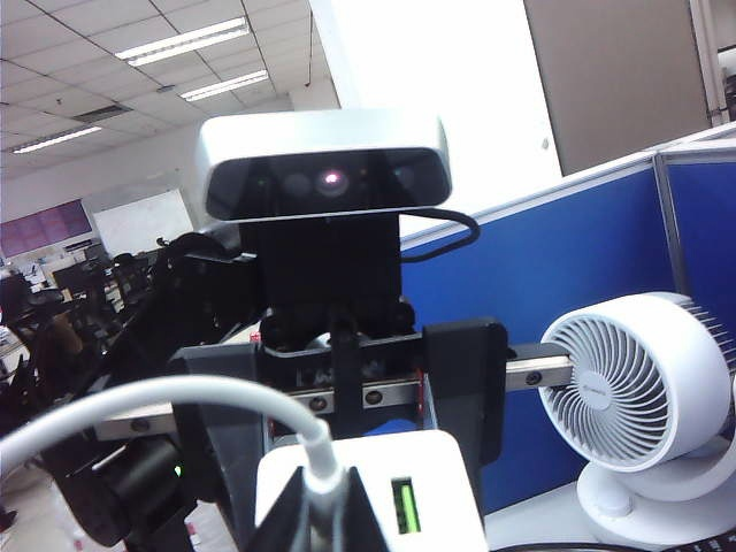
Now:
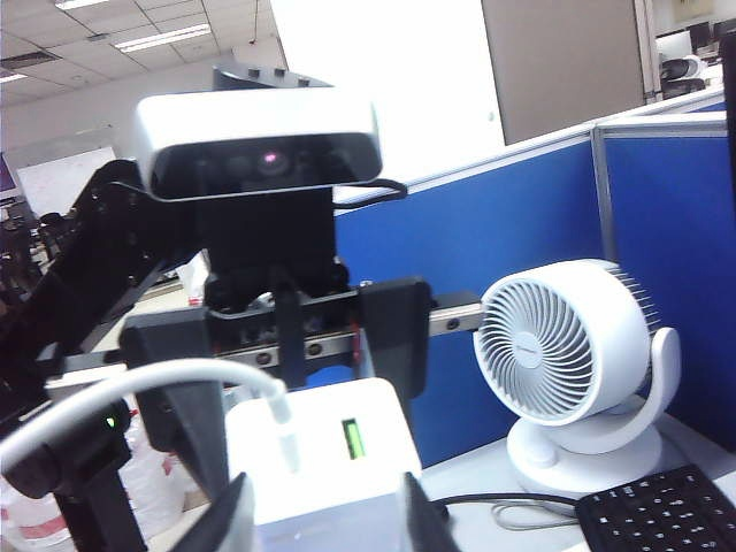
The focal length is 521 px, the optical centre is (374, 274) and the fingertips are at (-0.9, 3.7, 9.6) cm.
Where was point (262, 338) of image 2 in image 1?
[318, 382]
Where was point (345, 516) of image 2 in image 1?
out of view
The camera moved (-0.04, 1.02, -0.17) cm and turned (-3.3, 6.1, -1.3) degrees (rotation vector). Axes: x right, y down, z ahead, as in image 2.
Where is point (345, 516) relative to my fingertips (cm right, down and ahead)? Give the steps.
Match in image 1: out of view, so can't triangulate
Depth ≈ 11.3 cm
Right of the camera = (x - centre x) × depth / focal length = (345 - 374) × 11.3 / 521 = -0.6 cm
Down from the camera = (y - centre y) × depth / focal length = (516 - 274) × 11.3 / 521 = 5.2 cm
From the fingertips = (right, down, depth) - fingertips = (-0.6, 5.2, 11.3) - (-0.9, 3.7, 9.6) = (0.3, 1.5, 1.7) cm
Between the fingers? no
